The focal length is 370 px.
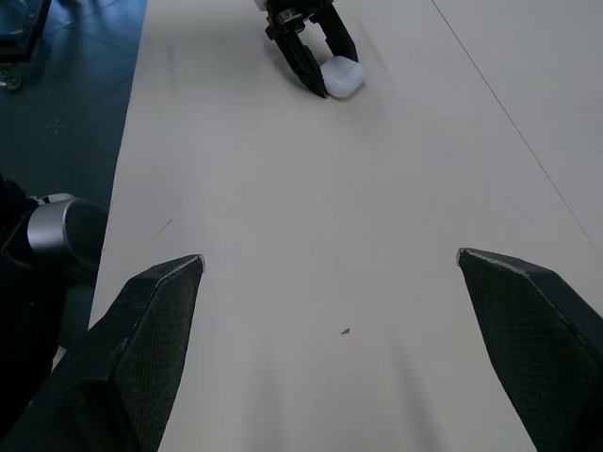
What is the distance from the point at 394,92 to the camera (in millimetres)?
377

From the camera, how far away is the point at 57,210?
0.365 m

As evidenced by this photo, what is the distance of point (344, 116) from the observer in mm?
355

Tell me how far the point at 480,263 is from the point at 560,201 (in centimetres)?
28.6

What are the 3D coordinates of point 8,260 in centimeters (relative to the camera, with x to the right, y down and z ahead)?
(-26.4, 3.0, 32.5)

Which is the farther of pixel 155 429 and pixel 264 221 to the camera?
pixel 264 221

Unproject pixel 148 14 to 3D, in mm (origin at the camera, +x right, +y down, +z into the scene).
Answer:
(-181, -250, 427)

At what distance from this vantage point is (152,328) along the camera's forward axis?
6.9cm

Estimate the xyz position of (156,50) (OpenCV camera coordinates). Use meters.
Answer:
(-0.157, -0.191, 0.393)

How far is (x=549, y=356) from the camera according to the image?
0.219ft

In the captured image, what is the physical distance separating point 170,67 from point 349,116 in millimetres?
193

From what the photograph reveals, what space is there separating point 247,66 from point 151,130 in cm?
12.5

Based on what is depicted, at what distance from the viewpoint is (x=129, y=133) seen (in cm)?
33.2

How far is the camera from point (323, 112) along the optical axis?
35.7cm

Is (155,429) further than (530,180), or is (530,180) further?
(530,180)

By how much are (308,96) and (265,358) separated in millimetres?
255

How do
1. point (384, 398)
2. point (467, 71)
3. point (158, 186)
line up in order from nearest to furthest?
point (384, 398)
point (158, 186)
point (467, 71)

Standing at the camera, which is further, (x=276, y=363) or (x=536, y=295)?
(x=276, y=363)

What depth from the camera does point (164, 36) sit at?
40.6 centimetres

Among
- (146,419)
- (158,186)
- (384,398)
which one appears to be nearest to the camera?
(146,419)

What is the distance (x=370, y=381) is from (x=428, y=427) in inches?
1.56

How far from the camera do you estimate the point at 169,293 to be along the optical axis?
79 millimetres
